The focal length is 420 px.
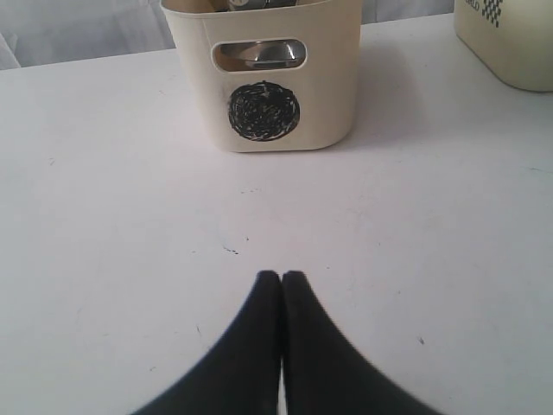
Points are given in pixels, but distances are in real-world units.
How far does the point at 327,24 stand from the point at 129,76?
38.7 cm

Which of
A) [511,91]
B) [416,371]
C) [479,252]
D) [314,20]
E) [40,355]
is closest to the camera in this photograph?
[416,371]

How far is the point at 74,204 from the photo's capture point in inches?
15.80

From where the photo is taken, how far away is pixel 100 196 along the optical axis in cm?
40.7

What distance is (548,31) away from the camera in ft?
1.35

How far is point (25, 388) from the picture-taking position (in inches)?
10.20

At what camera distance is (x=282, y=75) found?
0.36 metres

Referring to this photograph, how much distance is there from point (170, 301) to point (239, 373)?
9.63 inches

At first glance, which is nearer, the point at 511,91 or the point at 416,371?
the point at 416,371

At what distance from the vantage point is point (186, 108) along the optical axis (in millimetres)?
529

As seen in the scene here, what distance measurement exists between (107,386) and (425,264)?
8.66 inches

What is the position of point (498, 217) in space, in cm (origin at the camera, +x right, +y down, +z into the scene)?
(17.2, 2.2, 32.9)

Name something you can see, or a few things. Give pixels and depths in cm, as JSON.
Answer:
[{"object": "circle bin", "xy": [332, 86], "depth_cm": 37.7}]

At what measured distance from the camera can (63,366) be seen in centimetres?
26.8

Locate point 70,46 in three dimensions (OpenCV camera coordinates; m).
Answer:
(-0.359, -0.250, 0.755)

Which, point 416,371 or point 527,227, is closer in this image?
point 416,371

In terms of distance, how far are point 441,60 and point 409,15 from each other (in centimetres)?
21.5

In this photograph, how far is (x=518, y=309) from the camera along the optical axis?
26.6 cm
